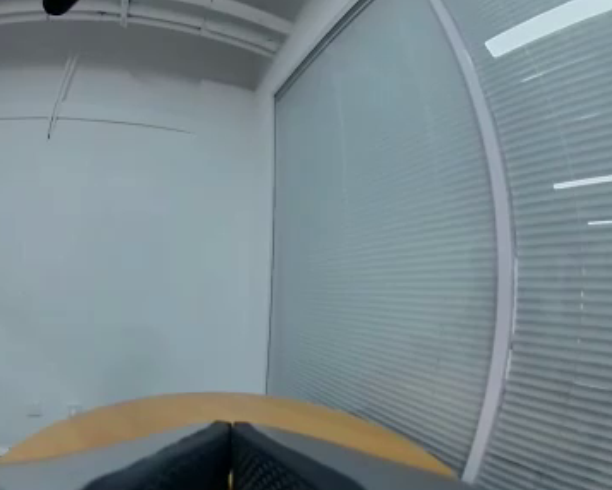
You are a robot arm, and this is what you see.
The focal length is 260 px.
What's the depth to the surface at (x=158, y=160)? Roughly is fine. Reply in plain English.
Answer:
Its depth is about 56 inches.
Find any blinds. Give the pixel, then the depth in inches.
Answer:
(x=403, y=285), 31 inches
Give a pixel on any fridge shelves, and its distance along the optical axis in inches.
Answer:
The camera can't see the fridge shelves from here.
